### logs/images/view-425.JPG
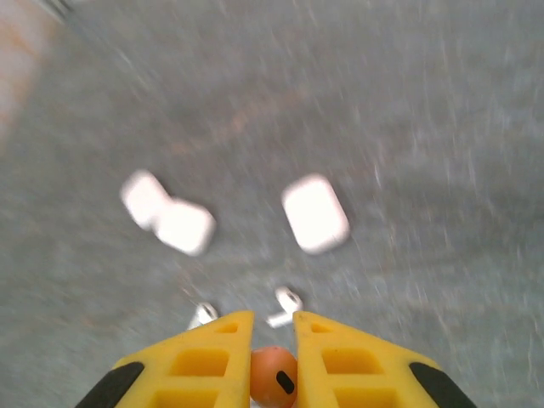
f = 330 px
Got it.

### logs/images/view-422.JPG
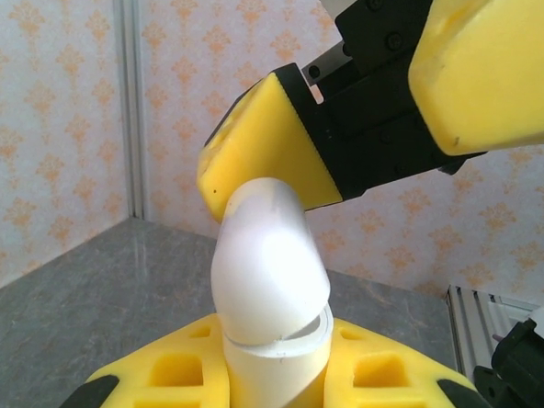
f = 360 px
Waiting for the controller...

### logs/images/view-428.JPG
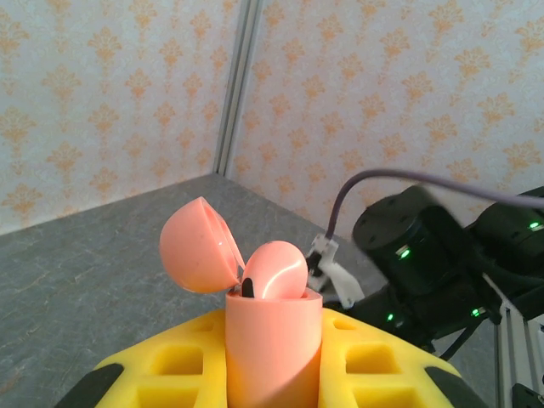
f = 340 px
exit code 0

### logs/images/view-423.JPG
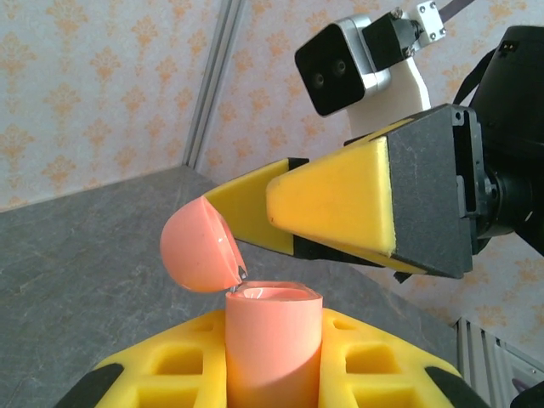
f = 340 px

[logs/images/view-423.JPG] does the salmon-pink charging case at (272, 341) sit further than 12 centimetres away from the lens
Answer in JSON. {"value": false}
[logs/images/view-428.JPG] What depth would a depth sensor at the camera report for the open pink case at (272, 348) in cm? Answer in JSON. {"value_cm": 6.3}
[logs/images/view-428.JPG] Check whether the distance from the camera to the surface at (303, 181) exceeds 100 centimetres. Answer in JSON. {"value": false}
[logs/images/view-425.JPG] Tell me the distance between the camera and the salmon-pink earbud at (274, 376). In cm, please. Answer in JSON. {"value_cm": 8.3}
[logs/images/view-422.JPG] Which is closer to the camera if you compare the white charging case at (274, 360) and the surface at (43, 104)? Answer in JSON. {"value": "white charging case at (274, 360)"}
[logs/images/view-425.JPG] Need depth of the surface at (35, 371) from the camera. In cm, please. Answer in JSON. {"value_cm": 34.7}
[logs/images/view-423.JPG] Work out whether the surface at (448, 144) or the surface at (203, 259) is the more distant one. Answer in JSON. {"value": "surface at (448, 144)"}
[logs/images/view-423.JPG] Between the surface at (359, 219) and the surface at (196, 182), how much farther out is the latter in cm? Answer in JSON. {"value_cm": 69.0}
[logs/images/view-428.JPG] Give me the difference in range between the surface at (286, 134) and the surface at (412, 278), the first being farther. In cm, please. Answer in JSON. {"value_cm": 57.7}
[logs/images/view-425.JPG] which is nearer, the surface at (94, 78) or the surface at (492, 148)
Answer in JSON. {"value": "surface at (492, 148)"}
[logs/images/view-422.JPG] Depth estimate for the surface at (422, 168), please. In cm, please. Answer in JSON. {"value_cm": 14.1}
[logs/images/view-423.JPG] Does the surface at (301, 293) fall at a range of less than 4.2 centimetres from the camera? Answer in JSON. {"value": false}
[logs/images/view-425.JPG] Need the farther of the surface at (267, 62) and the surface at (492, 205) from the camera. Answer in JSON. {"value": "surface at (267, 62)"}
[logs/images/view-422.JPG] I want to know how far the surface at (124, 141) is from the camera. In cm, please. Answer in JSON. {"value_cm": 82.1}
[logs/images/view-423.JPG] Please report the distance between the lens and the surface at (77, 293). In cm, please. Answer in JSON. {"value_cm": 42.5}
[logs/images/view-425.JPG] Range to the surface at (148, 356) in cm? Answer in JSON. {"value_cm": 6.6}
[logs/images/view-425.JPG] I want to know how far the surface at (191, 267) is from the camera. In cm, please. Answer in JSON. {"value_cm": 31.7}
